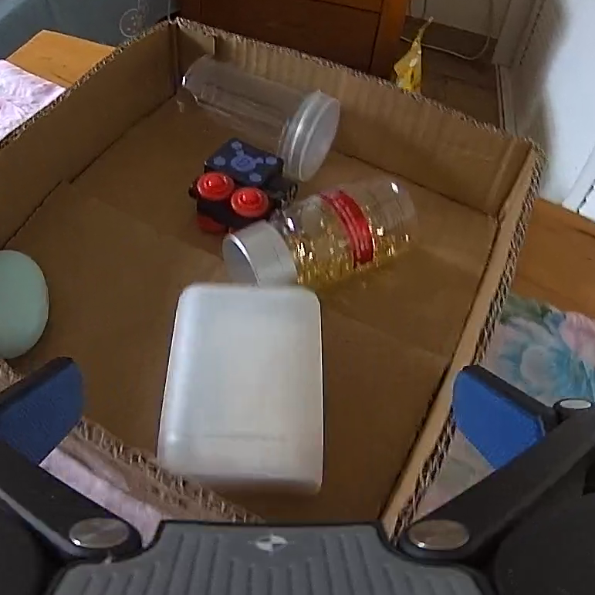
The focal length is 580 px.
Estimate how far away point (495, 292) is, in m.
0.228
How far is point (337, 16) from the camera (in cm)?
108.5
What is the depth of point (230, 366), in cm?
22.3
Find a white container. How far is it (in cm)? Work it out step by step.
Location: (245, 374)
Edges: (166, 383), (322, 390)
Span in pixels = √((322 − 166)² + (390 − 383)²) = 156 px
Physical span ≈ 6.2 cm
Distance = focal length × physical span ÷ span in pixels = 580 × 6.2 ÷ 156 = 23.1 cm
